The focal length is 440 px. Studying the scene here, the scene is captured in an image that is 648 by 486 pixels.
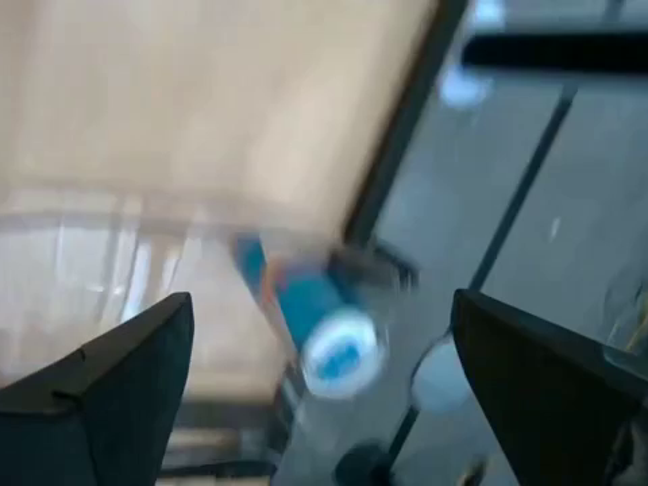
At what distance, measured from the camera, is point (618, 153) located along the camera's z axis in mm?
1729

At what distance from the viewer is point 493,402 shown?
9.4 centimetres

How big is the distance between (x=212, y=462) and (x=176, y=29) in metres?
0.37

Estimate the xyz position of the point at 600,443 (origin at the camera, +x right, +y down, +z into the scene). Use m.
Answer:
(0.041, 0.030, 0.069)

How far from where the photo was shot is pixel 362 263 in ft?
1.24

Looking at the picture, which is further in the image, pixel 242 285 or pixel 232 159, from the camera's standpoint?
pixel 242 285

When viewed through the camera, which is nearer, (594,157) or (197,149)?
(197,149)

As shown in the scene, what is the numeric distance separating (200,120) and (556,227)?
5.687ft

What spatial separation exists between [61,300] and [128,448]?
274 mm

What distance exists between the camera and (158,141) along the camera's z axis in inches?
11.24

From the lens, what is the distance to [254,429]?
0.42 metres

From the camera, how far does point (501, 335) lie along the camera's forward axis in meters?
0.09

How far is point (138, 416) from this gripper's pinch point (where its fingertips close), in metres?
0.05

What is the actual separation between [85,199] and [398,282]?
25.4cm

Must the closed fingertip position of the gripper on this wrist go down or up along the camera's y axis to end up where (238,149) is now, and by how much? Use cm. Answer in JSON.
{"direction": "up", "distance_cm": 8.6}

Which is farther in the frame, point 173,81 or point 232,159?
point 232,159

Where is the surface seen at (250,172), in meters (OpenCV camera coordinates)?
(-0.055, -0.052, 0.322)

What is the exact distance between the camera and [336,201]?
364 mm

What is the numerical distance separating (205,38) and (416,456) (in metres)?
2.08

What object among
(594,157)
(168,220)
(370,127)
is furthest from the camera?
(594,157)

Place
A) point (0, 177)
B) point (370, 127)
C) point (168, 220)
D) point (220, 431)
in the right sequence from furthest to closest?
1. point (220, 431)
2. point (370, 127)
3. point (168, 220)
4. point (0, 177)

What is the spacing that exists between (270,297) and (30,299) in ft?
0.56

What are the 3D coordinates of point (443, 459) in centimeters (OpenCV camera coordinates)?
(54.9, 100.6, 209.1)

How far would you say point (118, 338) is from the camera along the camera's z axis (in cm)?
7.5

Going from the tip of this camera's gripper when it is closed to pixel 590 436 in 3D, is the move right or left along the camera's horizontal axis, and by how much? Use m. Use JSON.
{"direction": "right", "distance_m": 0.042}

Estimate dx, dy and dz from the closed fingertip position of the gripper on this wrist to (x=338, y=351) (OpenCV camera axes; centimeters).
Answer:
(0.8, 3.9, 12.8)

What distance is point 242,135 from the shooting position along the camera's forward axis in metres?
0.31
